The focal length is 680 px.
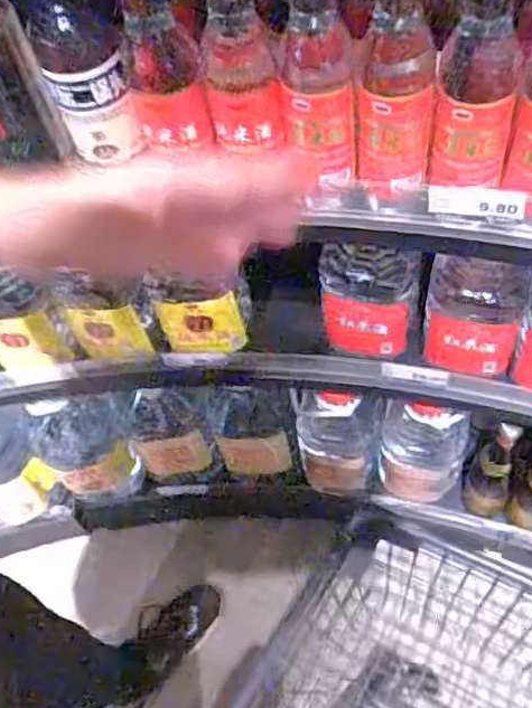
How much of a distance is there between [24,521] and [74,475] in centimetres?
14.0

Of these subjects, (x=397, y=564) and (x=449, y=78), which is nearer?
(x=449, y=78)

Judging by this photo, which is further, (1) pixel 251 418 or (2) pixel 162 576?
(2) pixel 162 576

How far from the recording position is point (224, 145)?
26.02 inches

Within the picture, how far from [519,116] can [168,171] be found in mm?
341

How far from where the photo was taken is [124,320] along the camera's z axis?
90.6cm

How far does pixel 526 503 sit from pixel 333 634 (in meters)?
0.42

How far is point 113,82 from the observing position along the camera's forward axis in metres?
0.62

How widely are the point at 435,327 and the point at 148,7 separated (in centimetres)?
47.4

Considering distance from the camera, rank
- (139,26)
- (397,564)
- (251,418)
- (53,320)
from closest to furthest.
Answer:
1. (139,26)
2. (53,320)
3. (251,418)
4. (397,564)

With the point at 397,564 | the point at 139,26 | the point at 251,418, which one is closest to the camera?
the point at 139,26

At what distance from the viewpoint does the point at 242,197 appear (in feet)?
2.31

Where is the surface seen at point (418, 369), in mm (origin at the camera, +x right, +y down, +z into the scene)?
(207, 21, 908)

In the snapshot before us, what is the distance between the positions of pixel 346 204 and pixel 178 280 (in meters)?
0.26

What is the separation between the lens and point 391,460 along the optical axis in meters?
1.08

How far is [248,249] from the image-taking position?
77.9 centimetres

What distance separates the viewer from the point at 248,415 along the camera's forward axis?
1.06 meters

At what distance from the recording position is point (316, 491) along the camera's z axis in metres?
1.22

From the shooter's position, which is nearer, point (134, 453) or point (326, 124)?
point (326, 124)

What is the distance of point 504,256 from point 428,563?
70.1 cm

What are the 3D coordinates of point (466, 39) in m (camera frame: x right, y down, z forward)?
(0.169, -0.265, 0.560)

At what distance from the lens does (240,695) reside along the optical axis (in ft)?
3.90

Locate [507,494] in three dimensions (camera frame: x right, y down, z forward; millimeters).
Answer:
(384, 224, 1052)
